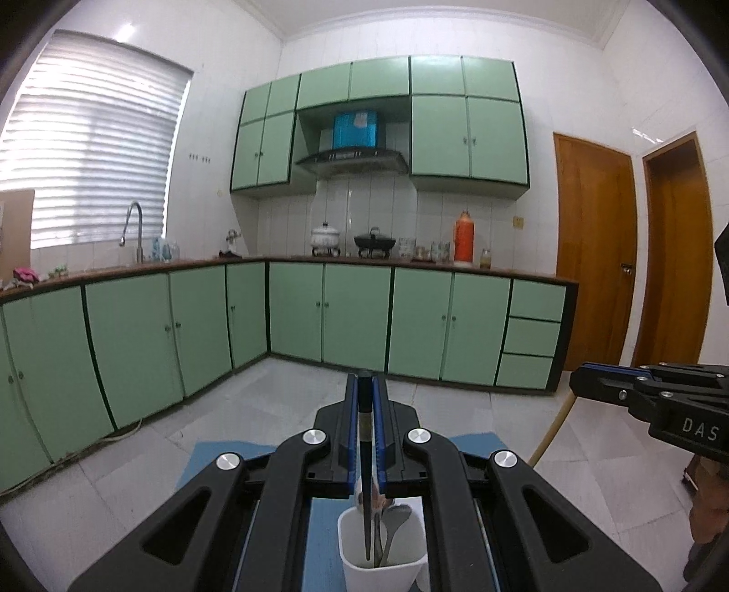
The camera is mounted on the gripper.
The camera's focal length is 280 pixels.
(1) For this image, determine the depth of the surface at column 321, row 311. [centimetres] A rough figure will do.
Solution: I'd estimate 191 cm.
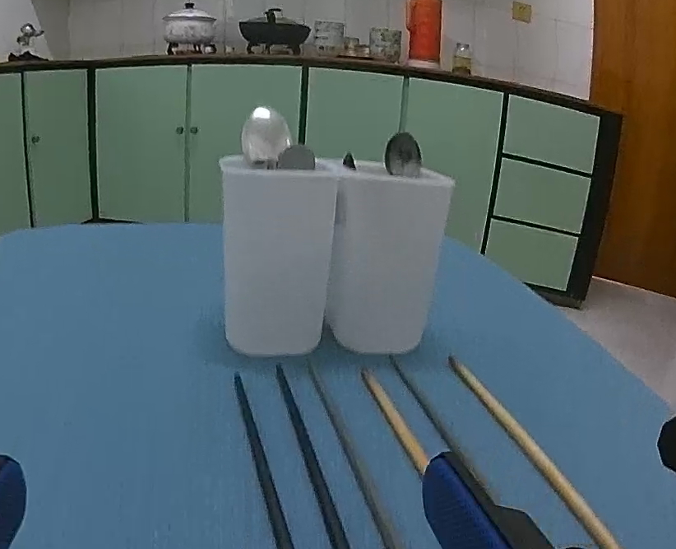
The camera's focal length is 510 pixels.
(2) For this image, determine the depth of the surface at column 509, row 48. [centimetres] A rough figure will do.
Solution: I'd estimate 208 cm.
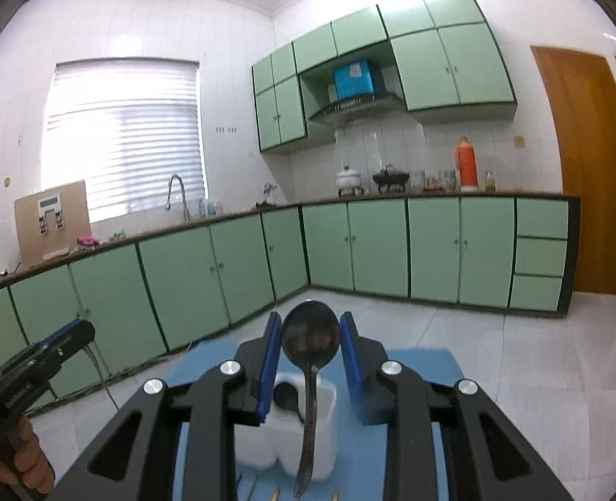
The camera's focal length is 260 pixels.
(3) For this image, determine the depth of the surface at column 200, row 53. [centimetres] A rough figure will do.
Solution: I'd estimate 182 cm.
